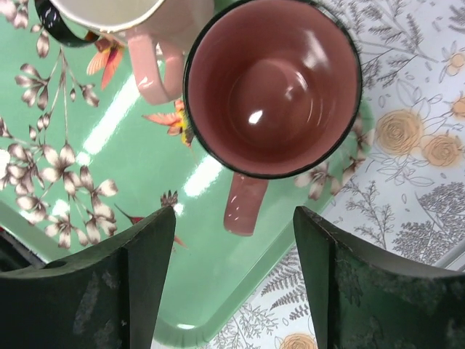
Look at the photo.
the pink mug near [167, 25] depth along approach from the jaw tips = 89 mm.
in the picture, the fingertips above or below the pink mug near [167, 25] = Below.
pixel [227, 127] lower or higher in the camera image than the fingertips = Higher.
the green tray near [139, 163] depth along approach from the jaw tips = 108 mm.
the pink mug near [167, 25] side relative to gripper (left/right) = Left.
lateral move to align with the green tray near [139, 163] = 91 mm left.
